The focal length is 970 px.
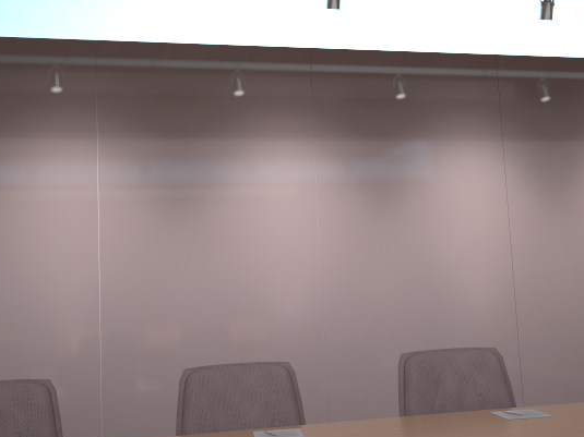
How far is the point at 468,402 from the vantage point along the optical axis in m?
4.24

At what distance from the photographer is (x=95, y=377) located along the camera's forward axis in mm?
6497

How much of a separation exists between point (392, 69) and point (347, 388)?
2399 mm

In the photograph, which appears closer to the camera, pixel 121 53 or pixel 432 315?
pixel 121 53

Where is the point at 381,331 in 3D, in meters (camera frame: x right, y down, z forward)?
(0.65, 0.82, 7.09)

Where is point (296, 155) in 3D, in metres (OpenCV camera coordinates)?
(0.03, -0.46, 7.03)

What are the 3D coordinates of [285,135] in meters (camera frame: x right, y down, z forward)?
(-0.05, -0.60, 7.02)

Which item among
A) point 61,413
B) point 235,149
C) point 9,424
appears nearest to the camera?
point 9,424

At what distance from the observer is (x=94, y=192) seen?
6595 millimetres

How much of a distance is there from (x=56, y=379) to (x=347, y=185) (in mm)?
2420

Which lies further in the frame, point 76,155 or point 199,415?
point 76,155

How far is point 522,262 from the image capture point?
24.5ft

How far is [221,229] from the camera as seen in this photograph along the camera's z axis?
6.82 metres

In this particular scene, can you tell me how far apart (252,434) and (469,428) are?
0.76 m

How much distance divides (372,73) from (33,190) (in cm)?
261

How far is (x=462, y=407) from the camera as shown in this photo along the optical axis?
4238mm

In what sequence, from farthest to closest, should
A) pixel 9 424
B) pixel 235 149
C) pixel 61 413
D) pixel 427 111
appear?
pixel 427 111
pixel 235 149
pixel 61 413
pixel 9 424

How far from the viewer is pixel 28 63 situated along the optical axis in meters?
6.54

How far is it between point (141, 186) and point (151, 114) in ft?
1.67

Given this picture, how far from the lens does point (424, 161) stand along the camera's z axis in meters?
7.31

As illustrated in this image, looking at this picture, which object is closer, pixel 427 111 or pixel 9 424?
pixel 9 424

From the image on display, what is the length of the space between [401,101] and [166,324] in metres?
2.41

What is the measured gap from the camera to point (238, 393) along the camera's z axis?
4.07m
